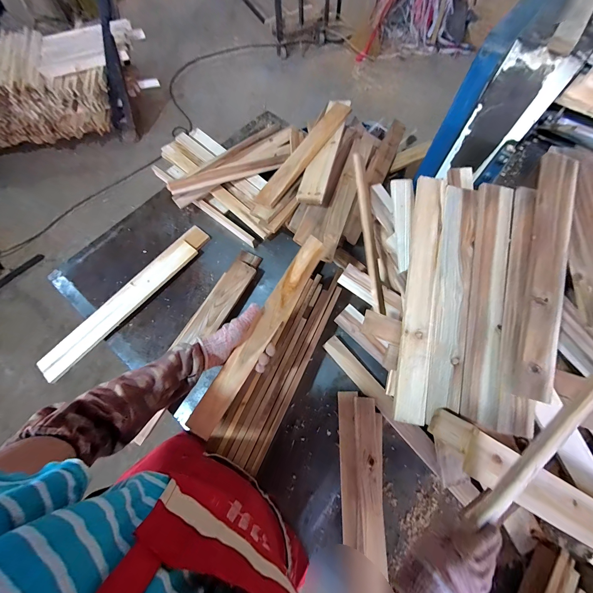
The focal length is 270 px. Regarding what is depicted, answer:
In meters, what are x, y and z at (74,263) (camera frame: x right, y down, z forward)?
(-0.696, -0.104, 0.845)

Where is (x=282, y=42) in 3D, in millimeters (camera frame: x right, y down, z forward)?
(-106, -1967, 2086)

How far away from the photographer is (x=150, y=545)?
205mm

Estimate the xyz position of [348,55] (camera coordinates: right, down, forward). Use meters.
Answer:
(0.409, -1.904, 2.129)

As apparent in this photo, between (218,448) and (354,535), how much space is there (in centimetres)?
33.6

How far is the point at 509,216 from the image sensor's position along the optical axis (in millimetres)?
574

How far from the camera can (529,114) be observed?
593mm

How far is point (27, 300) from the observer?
1.432 meters

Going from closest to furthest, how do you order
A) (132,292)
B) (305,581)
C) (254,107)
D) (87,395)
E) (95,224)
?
(87,395) → (305,581) → (132,292) → (95,224) → (254,107)

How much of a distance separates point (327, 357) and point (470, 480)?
399mm

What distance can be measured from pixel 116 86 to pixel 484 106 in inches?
72.30

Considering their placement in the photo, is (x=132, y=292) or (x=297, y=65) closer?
(x=132, y=292)

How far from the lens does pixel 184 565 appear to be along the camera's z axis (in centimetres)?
21.1

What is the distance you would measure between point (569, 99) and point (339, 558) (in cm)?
106.1

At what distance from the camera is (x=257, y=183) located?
35.87 inches

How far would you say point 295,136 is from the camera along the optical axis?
958 mm

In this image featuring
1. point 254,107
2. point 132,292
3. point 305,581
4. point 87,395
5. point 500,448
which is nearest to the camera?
point 87,395

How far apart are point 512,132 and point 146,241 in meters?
1.031

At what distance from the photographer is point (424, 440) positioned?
670 mm

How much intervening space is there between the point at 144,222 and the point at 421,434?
3.363 ft

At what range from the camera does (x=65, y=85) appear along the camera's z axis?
4.673 feet

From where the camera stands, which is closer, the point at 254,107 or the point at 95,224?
the point at 95,224

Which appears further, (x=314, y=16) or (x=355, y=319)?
(x=314, y=16)
